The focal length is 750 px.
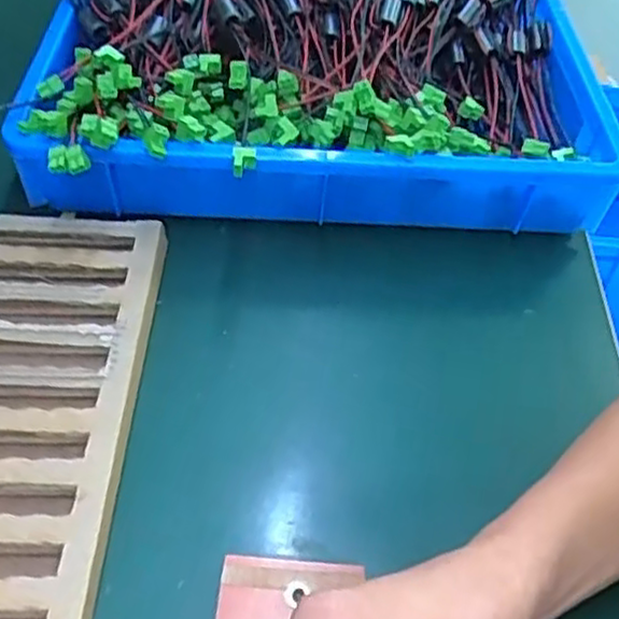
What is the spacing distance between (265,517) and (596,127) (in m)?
0.360

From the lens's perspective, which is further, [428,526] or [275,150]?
[275,150]

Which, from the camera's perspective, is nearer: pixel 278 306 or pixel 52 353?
pixel 52 353

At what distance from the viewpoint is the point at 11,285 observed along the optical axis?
0.474 meters

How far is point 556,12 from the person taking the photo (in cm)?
59.3

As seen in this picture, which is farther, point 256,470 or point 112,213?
point 112,213

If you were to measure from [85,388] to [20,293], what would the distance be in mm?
84

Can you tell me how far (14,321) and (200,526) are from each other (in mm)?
175

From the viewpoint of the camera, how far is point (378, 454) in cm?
46.0

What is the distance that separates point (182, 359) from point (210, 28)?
0.865 feet

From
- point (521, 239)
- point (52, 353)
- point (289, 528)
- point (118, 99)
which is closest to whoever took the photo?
point (289, 528)

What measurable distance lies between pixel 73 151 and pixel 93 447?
7.18 inches

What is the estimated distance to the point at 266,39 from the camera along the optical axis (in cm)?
55.5

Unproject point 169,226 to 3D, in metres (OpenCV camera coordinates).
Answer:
(-0.099, -0.059, 0.535)

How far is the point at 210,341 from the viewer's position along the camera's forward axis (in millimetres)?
484

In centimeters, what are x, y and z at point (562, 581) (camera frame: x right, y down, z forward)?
(10.7, 11.5, 32.2)

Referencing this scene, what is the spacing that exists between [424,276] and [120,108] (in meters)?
0.241

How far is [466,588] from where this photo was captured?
29.6 centimetres

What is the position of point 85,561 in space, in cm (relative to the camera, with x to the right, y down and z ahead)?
(-10.7, 12.0, 36.8)

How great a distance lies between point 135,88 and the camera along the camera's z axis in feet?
1.615

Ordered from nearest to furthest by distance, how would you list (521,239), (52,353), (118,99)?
(52,353), (118,99), (521,239)

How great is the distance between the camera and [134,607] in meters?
0.376

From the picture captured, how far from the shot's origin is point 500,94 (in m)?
0.617
